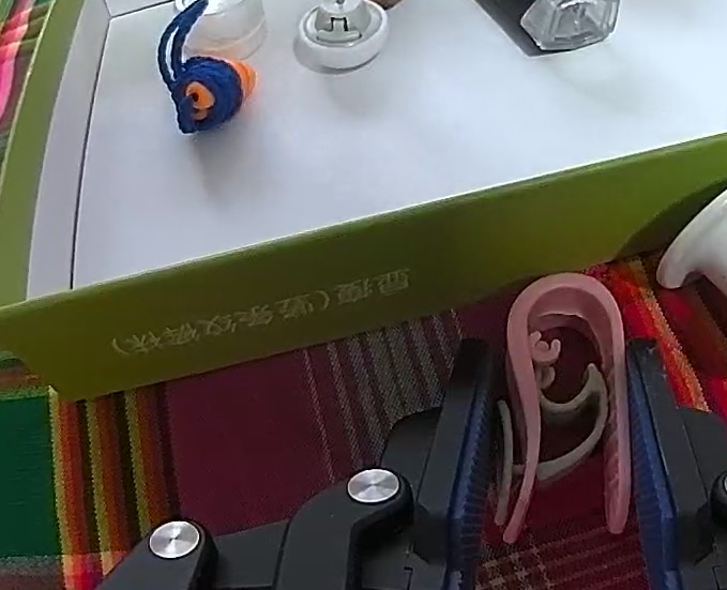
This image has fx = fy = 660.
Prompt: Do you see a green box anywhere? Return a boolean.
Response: true

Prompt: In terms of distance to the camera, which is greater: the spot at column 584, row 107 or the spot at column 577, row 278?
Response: the spot at column 584, row 107

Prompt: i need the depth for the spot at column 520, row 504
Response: roughly 113 millimetres

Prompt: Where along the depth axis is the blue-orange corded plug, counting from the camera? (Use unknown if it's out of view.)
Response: roughly 160 millimetres

